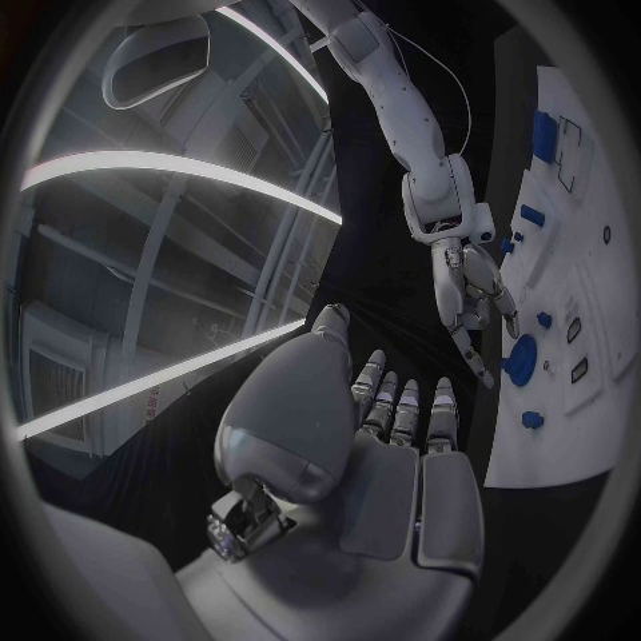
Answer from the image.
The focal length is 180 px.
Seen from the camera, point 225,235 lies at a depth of 198.1 cm.
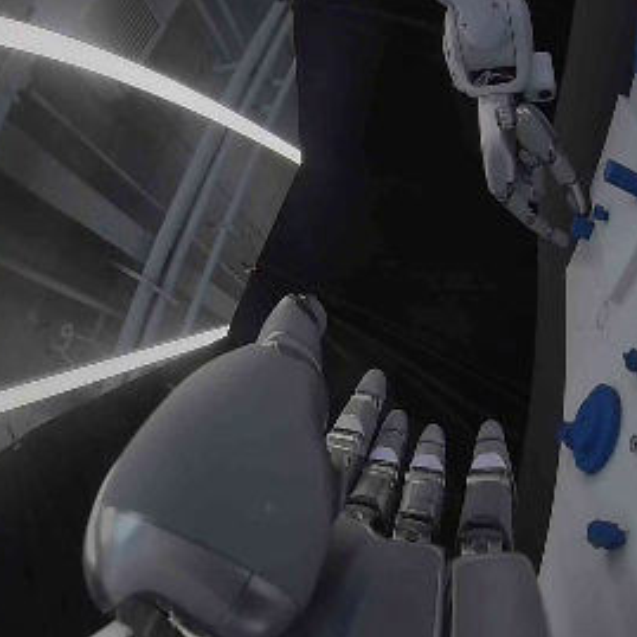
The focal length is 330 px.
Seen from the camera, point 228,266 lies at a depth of 289.5 cm.
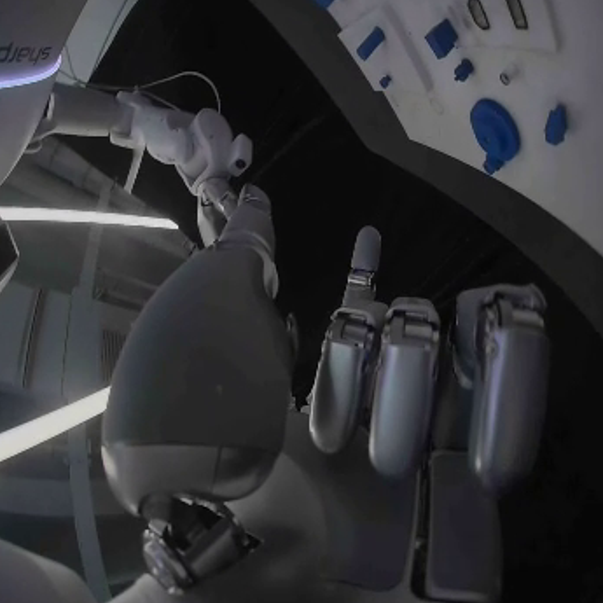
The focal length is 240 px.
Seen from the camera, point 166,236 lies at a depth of 307.9 cm.
